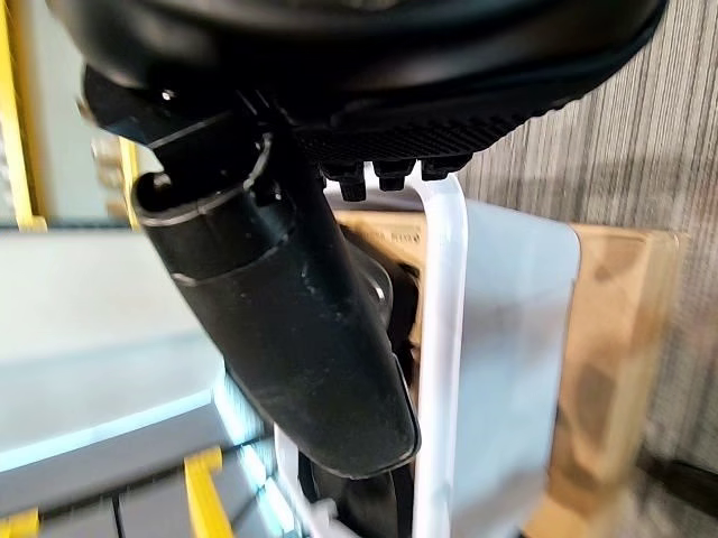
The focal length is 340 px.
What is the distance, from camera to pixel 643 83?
20.84 inches

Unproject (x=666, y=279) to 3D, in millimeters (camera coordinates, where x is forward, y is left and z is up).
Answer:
(498, -456, 2)

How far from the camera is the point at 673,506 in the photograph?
54.0cm

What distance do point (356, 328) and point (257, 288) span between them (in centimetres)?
2.4

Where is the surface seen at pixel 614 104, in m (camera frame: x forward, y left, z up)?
(0.562, -0.427, 0.292)

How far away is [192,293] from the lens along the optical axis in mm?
61

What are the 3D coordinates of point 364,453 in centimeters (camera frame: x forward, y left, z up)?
(8.8, -0.2, -4.5)

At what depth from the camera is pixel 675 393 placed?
529mm

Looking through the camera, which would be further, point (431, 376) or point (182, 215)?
point (431, 376)

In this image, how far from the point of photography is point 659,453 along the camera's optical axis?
1.812 ft

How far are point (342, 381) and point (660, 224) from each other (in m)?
0.667

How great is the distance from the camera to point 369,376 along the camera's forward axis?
7.8 centimetres

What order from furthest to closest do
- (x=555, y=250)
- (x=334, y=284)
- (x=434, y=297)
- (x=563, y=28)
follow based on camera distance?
(x=555, y=250) → (x=434, y=297) → (x=334, y=284) → (x=563, y=28)

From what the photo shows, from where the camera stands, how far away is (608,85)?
22.36 inches

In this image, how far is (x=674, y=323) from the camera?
523 millimetres

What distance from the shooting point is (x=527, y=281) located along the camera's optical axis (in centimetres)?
40.3

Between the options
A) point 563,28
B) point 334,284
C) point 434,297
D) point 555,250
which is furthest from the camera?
point 555,250

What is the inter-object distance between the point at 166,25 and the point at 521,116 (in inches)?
2.13

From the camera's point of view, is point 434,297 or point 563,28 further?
point 434,297

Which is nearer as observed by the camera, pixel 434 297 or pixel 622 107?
pixel 434 297

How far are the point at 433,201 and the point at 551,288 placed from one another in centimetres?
27.2

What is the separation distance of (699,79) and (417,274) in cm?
52.1

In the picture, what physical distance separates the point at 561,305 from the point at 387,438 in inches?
18.58
